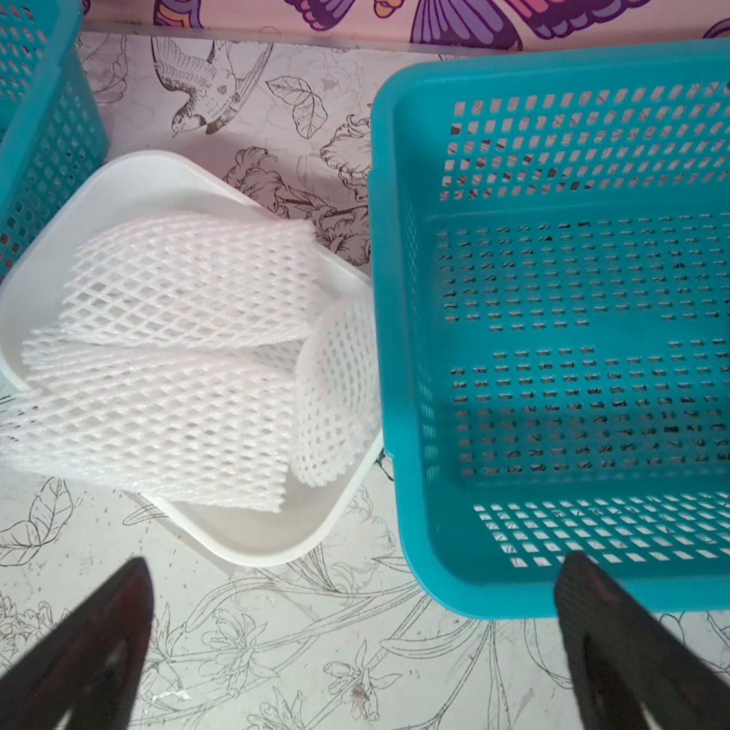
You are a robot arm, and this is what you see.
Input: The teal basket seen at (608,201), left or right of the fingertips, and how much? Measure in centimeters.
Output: About 18.8 cm to the right, I think.
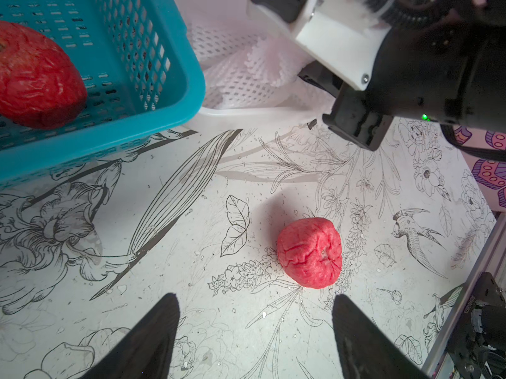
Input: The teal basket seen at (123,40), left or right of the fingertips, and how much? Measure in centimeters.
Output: About 13.0 cm to the left, I think.
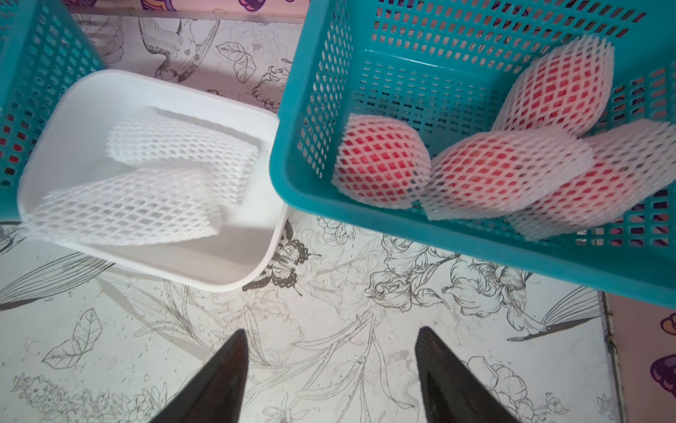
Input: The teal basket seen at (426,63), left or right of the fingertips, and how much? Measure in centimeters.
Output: About 11.9 cm to the right, I think.
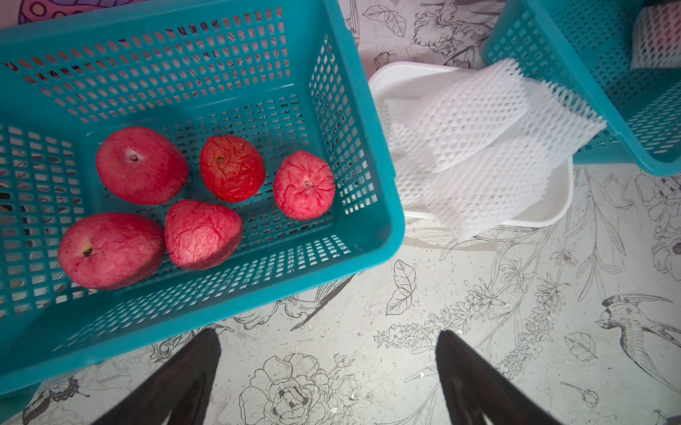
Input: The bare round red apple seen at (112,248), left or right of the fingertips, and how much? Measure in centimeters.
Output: About 19.3 cm to the left, I think.
